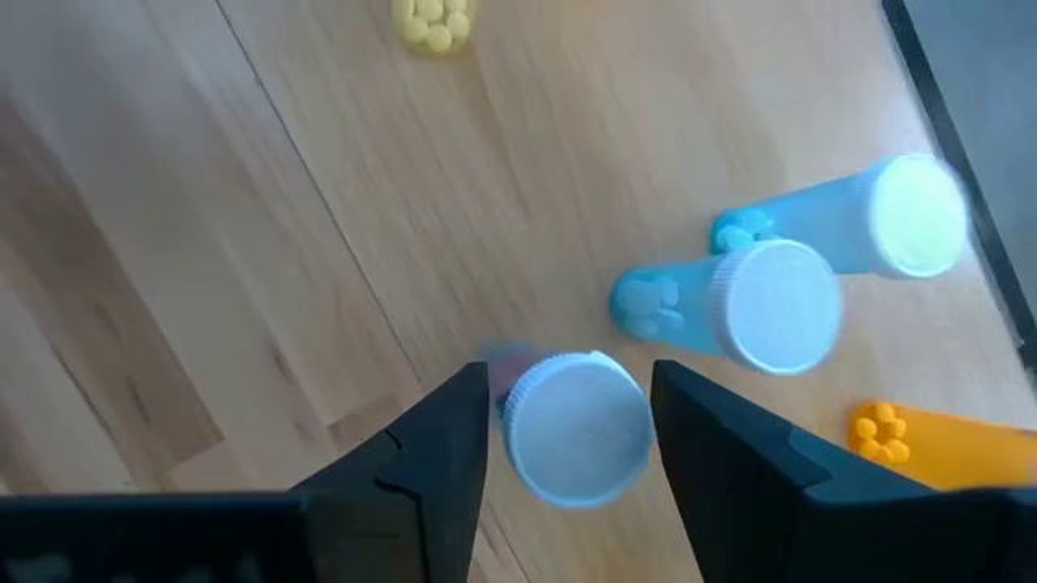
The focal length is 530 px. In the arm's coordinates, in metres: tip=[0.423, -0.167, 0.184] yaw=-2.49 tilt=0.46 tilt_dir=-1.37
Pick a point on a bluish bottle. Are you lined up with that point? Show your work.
Bluish bottle: pixel (571, 426)
Spot straight below the gripper: (580, 380)
Error right in the picture ≈ -0.005 m
Error up in the picture ≈ -0.007 m
Picture right, in the arm's axes = (cos(yaw), sin(yaw)) = (cos(-2.49), sin(-2.49)) = (-0.795, -0.606)
Picture up, in the arm's axes = (-sin(yaw), cos(yaw)) = (0.606, -0.795)
Move = error right · picture right + error up · picture up = -0.005 · (-0.795, -0.606) + (-0.007) · (0.606, -0.795) = (0.000, 0.009) m
New position = tip + move = (0.423, -0.167) + (0.000, 0.009) = (0.423, -0.158) m
Length of the move = √(0.000² + 0.009²) = 0.009 m
Lined up (within 0.02 m)? 0.009 < 0.02, so yes
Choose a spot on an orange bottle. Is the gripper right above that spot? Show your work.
Orange bottle: pixel (948, 438)
Spot straight below the gripper: (580, 380)
Error right in the picture ≈ 0.122 m
Error up in the picture ≈ -0.023 m
Picture right, in the arm's axes = (cos(yaw), sin(yaw)) = (cos(-2.49), sin(-2.49)) = (-0.795, -0.606)
Picture up, in the arm's axes = (-sin(yaw), cos(yaw)) = (0.606, -0.795)
Move = error right · picture right + error up · picture up = 0.122 · (-0.795, -0.606) + (-0.023) · (0.606, -0.795) = (-0.111, -0.056) m
New position = tip + move = (0.423, -0.167) + (-0.111, -0.056) = (0.312, -0.223) m
Length of the move = √((-0.111)² + (-0.056)²) = 0.124 m
Lined up (within 0.02 m)? 0.124 ≥ 0.02, so no
